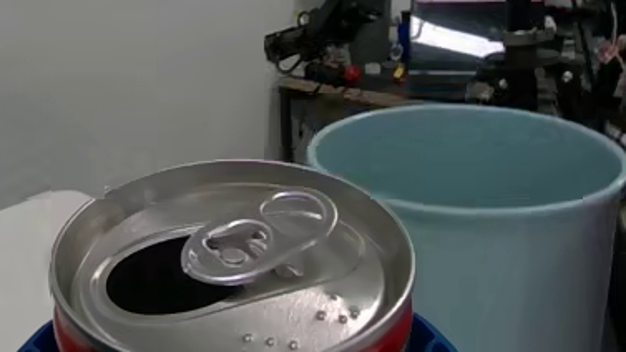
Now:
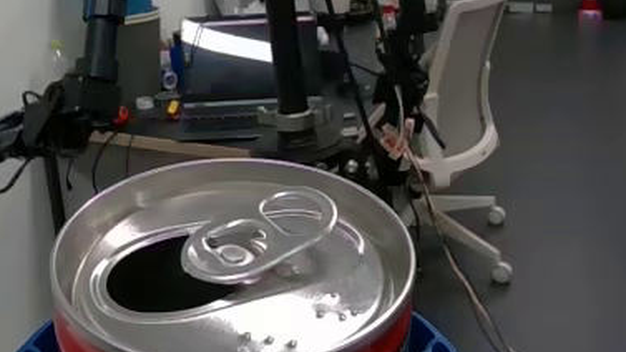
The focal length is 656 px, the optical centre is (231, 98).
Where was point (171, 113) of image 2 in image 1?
[397, 77]
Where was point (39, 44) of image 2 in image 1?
[285, 10]
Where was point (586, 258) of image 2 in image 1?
out of view
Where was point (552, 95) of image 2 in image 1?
out of view
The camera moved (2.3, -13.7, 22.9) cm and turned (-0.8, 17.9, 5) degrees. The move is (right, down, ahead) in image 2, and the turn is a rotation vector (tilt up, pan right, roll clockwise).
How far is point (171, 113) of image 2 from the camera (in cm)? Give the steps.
In image 1: (397, 77)
Lens distortion: small
Corrected for the turn = (397, 77) rotated by (0.8, -17.9, -5) degrees = (186, 63)
Disparity in y = 63 - 113 = -50 px
Pixels from centre = 63 - 98 = -35 px
Depth = (focal length * move down - pixels from centre * move ahead) / disparity = (656 * (-13.7) - (-35) * 22.9) / (-50) = (-8987.2 - (-801.5)) / (-50) = -8185.7 / (-50) = 163.7 cm
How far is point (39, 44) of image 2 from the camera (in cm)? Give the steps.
In image 1: (285, 10)
Lens distortion: small
Corrected for the turn = (285, 10) rotated by (0.8, -17.9, -5) degrees = (69, 3)
Disparity in y = 3 - 44 = -41 px
Pixels from centre = 3 - 98 = -95 px
Depth = (focal length * move down - pixels from centre * move ahead) / disparity = (656 * (-13.7) - (-95) * 22.9) / (-41) = (-8987.2 - (-2175.5)) / (-41) = -6811.7 / (-41) = 166.1 cm
